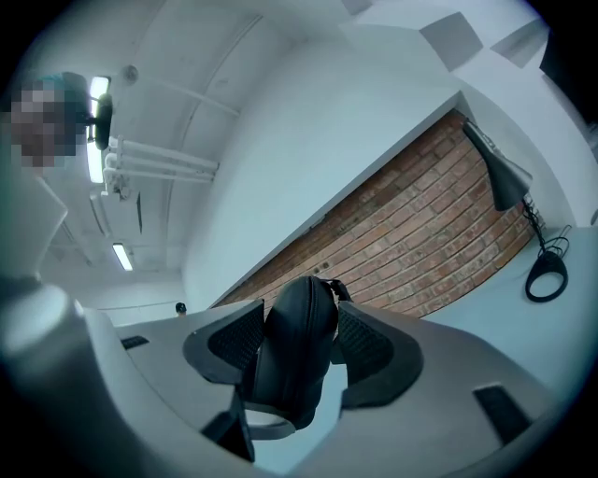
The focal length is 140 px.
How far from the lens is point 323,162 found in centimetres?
66.6

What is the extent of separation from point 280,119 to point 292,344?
128.0 centimetres

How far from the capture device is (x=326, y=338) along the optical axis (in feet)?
0.31

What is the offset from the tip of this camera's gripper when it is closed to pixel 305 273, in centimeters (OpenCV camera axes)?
(4.2, 18.7, 76.5)

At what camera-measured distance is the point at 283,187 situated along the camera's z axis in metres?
0.86

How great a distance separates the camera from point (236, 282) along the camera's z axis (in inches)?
46.94

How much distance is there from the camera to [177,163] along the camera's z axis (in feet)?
5.05

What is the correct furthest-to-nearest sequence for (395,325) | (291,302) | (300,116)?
(300,116) → (291,302) → (395,325)

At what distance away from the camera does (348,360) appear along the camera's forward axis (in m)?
0.08

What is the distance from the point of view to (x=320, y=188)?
680 millimetres

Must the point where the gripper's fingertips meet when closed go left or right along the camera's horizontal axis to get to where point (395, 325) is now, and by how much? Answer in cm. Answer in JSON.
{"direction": "right", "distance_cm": 6.0}

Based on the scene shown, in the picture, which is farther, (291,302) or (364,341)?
(291,302)

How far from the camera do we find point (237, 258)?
1.18 meters

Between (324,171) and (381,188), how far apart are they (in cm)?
28.7

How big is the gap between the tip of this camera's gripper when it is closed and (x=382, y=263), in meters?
0.63

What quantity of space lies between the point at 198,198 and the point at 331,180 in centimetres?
246.6

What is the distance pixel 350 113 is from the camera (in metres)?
0.56

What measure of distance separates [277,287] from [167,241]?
315.3cm

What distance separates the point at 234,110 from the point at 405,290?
8.114ft

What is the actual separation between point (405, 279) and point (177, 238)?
12.380 ft

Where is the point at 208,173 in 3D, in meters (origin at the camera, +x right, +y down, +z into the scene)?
(-1.376, -0.941, 1.841)

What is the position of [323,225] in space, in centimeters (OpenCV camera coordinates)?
(13.8, -5.5, 79.7)

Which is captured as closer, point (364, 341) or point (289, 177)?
point (364, 341)

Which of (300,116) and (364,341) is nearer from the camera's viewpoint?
(364,341)

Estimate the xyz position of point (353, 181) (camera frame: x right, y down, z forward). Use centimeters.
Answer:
(24.0, -23.7, 58.2)

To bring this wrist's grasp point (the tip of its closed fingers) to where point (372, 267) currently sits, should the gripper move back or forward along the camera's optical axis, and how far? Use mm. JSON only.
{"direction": "forward", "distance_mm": 514}

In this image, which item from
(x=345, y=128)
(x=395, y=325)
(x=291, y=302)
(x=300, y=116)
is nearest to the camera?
(x=395, y=325)
